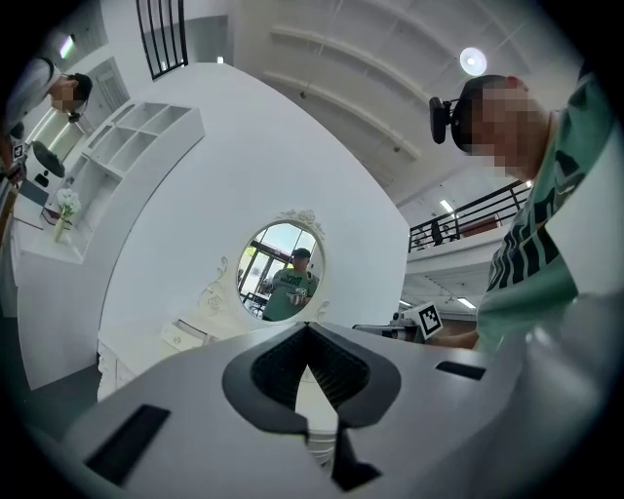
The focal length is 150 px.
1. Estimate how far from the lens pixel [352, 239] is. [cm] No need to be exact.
~92 centimeters
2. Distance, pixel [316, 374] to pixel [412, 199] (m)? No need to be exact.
~5.45 meters
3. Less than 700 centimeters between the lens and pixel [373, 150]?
yep
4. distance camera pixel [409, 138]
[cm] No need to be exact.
~334 centimeters
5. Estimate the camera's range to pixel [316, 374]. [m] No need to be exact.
~0.09 meters
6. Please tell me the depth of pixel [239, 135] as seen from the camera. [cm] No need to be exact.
~86 centimeters
